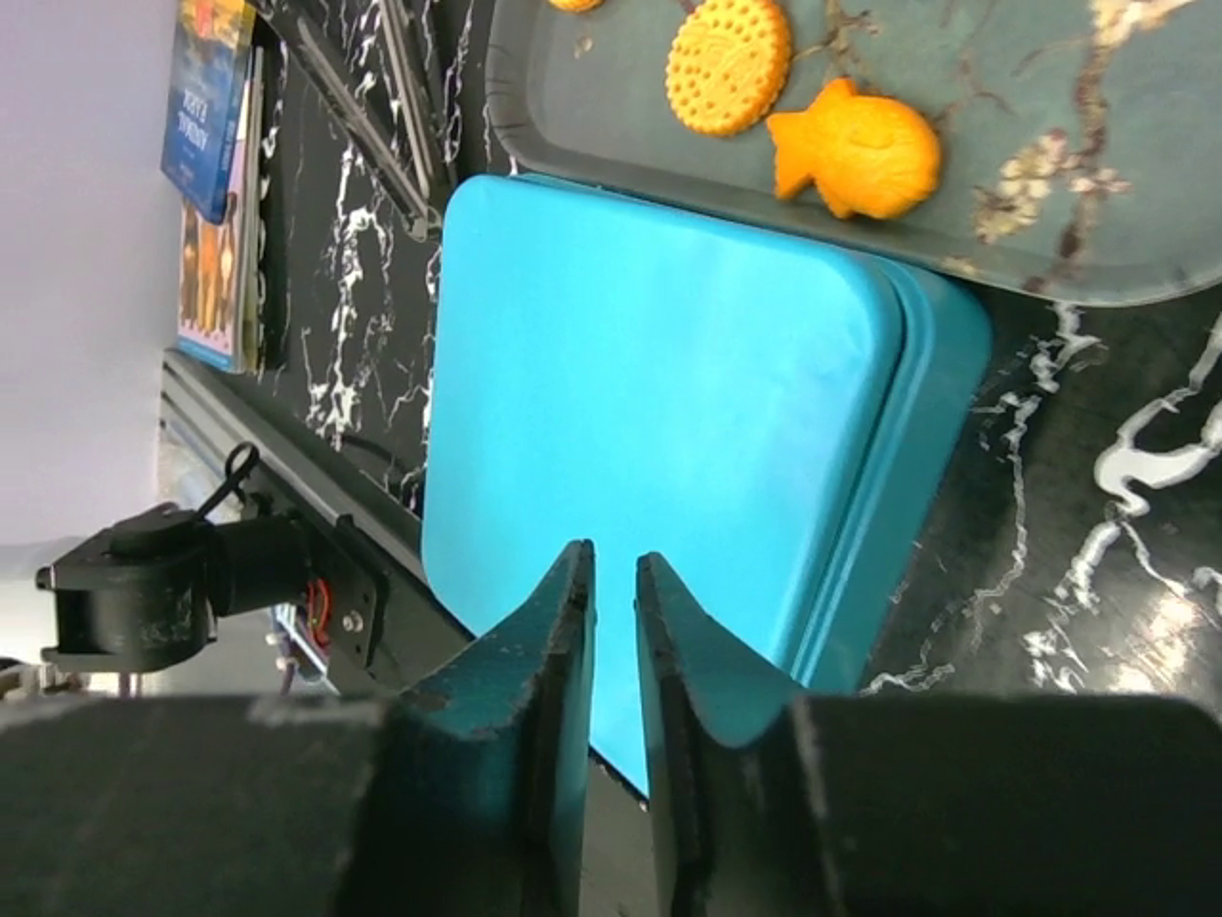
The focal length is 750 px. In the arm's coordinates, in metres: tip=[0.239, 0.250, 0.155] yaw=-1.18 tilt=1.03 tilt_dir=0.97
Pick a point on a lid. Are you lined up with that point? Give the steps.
Lid: at (659, 381)
Where the gripper would land if lowered vertically: (788, 524)
Error right in the picture ≈ -0.042 m
Error up in the picture ≈ 0.040 m
Picture right, in the arm's axes = (cos(yaw), sin(yaw)) = (cos(-1.18), sin(-1.18)) = (0.381, -0.925)
Picture up, in the arm's axes = (-sin(yaw), cos(yaw)) = (0.925, 0.381)
Move = error right × picture right + error up × picture up = -0.042 × (0.381, -0.925) + 0.040 × (0.925, 0.381) = (0.021, 0.054) m
Target = tip + move = (0.239, 0.250) + (0.021, 0.054) = (0.260, 0.304) m
Distance to move = √(0.021² + 0.054²) = 0.058 m
Lined up (within 0.02 m)? 0.058 ≥ 0.02, so no
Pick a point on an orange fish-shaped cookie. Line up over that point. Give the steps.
Orange fish-shaped cookie: at (867, 151)
Where the gripper would land if lowered vertically: (788, 524)
Error right in the picture ≈ 0.002 m
Error up in the picture ≈ 0.108 m
Picture right, in the arm's axes = (cos(yaw), sin(yaw)) = (cos(-1.18), sin(-1.18)) = (0.381, -0.925)
Picture up, in the arm's axes = (-sin(yaw), cos(yaw)) = (0.925, 0.381)
Move = error right × picture right + error up × picture up = 0.002 × (0.381, -0.925) + 0.108 × (0.925, 0.381) = (0.101, 0.039) m
Target = tip + move = (0.239, 0.250) + (0.101, 0.039) = (0.340, 0.289) m
Distance to move = √(0.101² + 0.039²) = 0.108 m
Lined up already (within 0.02 m)? 0.108 ≥ 0.02, so no
